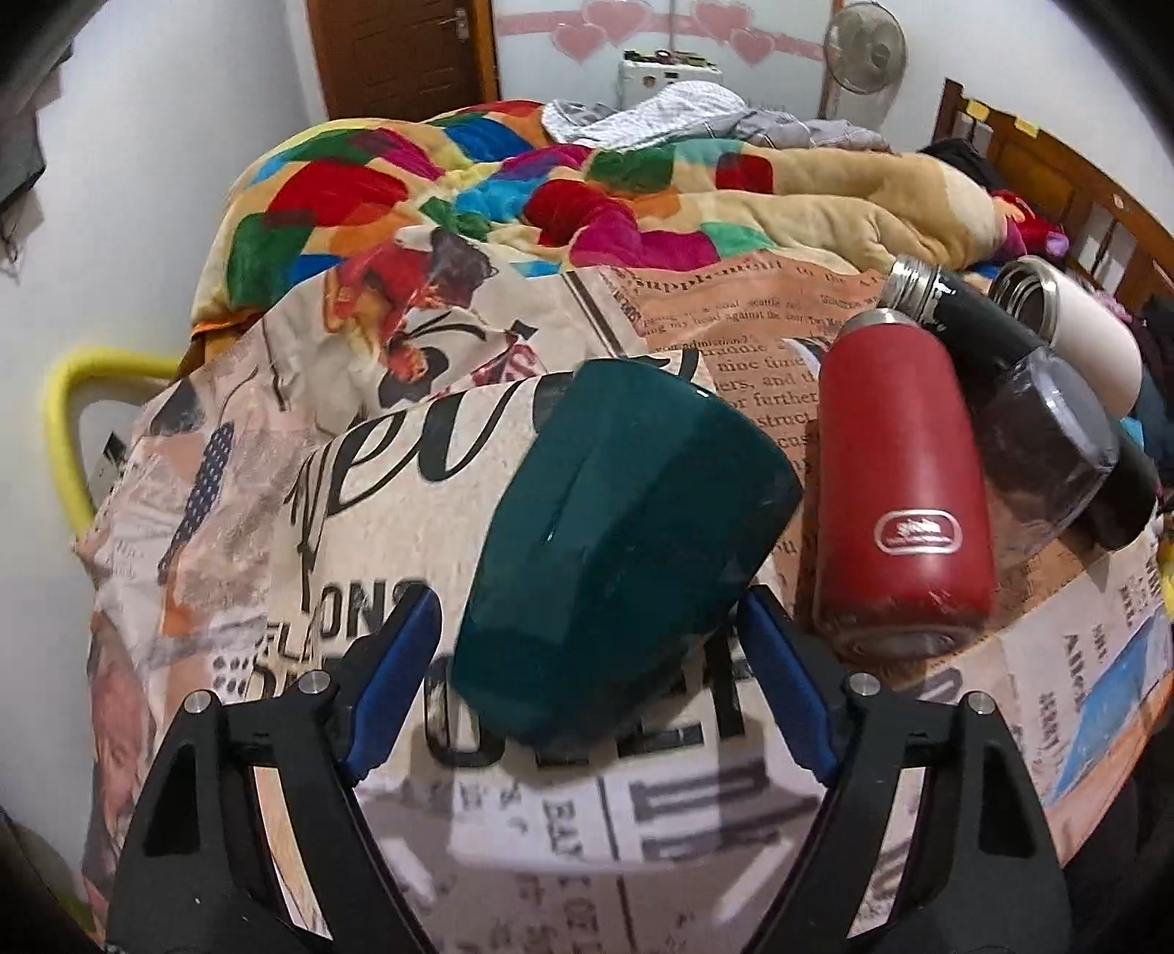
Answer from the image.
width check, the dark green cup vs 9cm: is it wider No.
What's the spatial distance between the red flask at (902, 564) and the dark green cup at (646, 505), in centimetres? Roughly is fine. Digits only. 7
